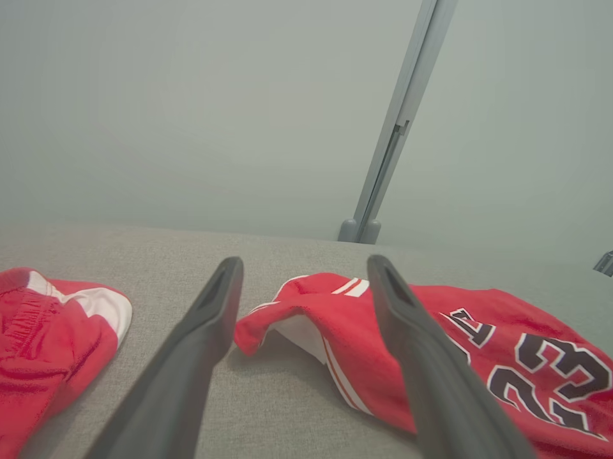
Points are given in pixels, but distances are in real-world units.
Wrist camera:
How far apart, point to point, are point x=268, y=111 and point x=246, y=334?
That's roughly 0.510 m.
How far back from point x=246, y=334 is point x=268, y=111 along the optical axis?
Roughly 0.401 m farther from the camera.
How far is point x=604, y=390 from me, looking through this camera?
0.236 m, roughly.
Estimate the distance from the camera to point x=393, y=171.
Around 0.778 m.
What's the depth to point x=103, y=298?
0.261 m or so.
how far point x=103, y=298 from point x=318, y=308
Best guess: 0.180 m.
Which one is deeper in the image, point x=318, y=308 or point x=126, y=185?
Point x=126, y=185 is more distant.
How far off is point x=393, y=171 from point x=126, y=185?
About 0.604 m.
